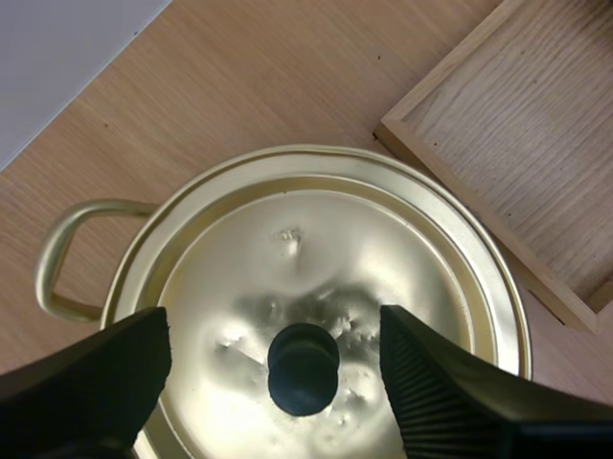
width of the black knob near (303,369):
2.4 cm
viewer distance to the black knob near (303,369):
12.2 cm
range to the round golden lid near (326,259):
15.2 cm
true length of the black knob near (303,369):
3.4 cm
